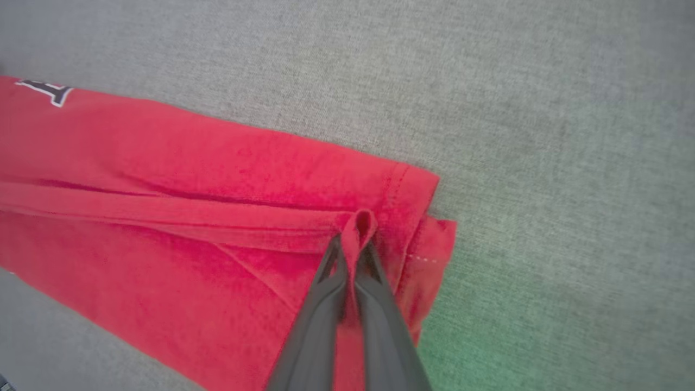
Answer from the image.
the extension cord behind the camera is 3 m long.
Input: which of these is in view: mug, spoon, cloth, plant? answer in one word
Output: cloth
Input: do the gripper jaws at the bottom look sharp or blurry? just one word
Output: blurry
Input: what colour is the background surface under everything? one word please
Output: grey
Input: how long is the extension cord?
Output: the extension cord is 3 m long.
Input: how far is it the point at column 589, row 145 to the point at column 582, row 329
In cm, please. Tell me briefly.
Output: 7.5 centimetres
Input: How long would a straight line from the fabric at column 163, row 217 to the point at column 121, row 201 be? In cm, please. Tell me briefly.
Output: Straight line: 3.1 centimetres.
